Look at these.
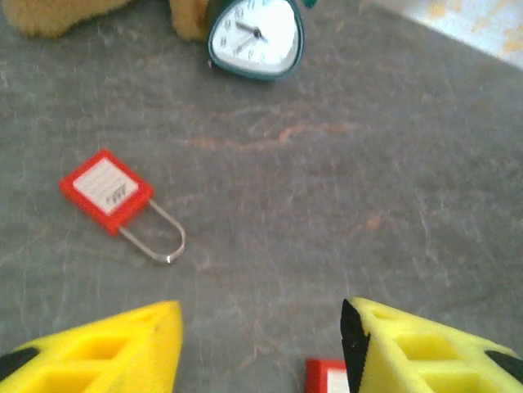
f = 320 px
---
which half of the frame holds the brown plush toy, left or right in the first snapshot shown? left
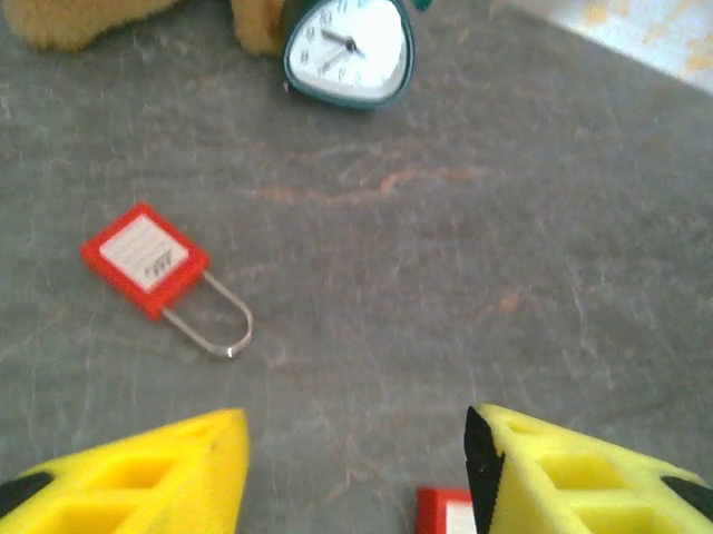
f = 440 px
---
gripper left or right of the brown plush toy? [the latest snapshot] right
